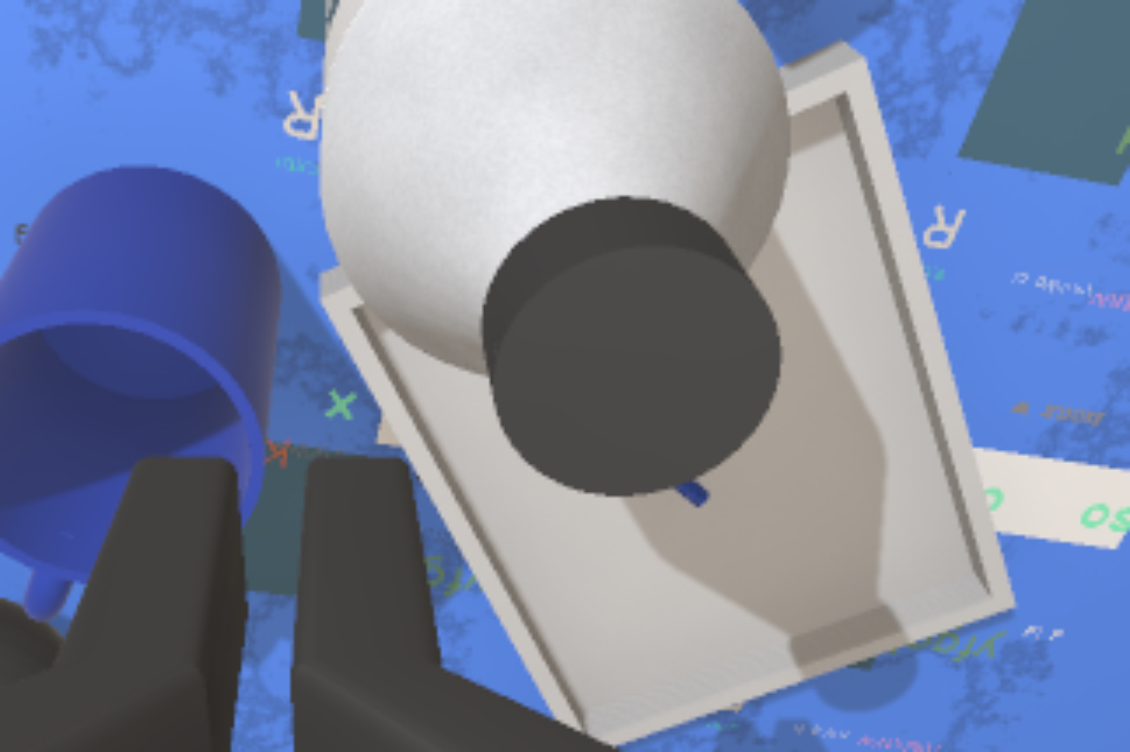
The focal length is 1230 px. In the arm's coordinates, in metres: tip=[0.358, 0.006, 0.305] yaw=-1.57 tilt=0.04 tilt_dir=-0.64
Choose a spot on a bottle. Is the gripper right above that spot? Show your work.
Bottle: pixel (537, 117)
Where the gripper would land: (316, 20)
Offset right in the picture ~ 0.030 m
Offset up in the picture ~ 0.028 m, ignoring height (the point only appears below the landing spot because of the viewpoint)
Picture right, in the arm's axes = (cos(yaw), sin(yaw)) = (cos(-1.57), sin(-1.57)) = (0.001, -1.000)
Picture up, in the arm's axes = (-sin(yaw), cos(yaw)) = (1.000, 0.001)
Move = offset right * picture right + offset up * picture up = 0.030 * (0.001, -1.000) + 0.028 * (1.000, 0.001) = (0.028, -0.030) m
New position = tip + move = (0.358, 0.006) + (0.028, -0.030) = (0.386, -0.024) m
Distance to move = sqrt(0.028**2 + (-0.030)**2) = 0.041 m
Lined up (within 0.02 m)? 0.041 >= 0.02, so no
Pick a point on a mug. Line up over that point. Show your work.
Mug: pixel (106, 386)
Where the gripper would land: (316, 20)
Offset right in the picture ~ -0.062 m
Offset up in the picture ~ -0.098 m
Picture right, in the arm's axes = (cos(yaw), sin(yaw)) = (cos(-1.57), sin(-1.57)) = (0.001, -1.000)
Picture up, in the arm's axes = (-sin(yaw), cos(yaw)) = (1.000, 0.001)
Move = offset right * picture right + offset up * picture up = -0.062 * (0.001, -1.000) + (-0.098) * (1.000, 0.001) = (-0.098, 0.062) m
New position = tip + move = (0.358, 0.006) + (-0.098, 0.062) = (0.260, 0.068) m
Distance to move = sqrt((-0.098)**2 + 0.062**2) = 0.116 m
Lined up already (within 0.02 m)? 0.116 >= 0.02, so no
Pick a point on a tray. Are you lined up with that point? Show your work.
Tray: pixel (785, 519)
Where the gripper would land: (316, 20)
Offset right in the picture ~ 0.136 m
Offset up in the picture ~ -0.149 m
Picture right, in the arm's axes = (cos(yaw), sin(yaw)) = (cos(-1.57), sin(-1.57)) = (0.001, -1.000)
Picture up, in the arm's axes = (-sin(yaw), cos(yaw)) = (1.000, 0.001)
Move = offset right * picture right + offset up * picture up = 0.136 * (0.001, -1.000) + (-0.149) * (1.000, 0.001) = (-0.149, -0.136) m
New position = tip + move = (0.358, 0.006) + (-0.149, -0.136) = (0.209, -0.130) m
Distance to move = sqrt((-0.149)**2 + (-0.136)**2) = 0.202 m
Lined up (within 0.02 m)? 0.202 >= 0.02, so no
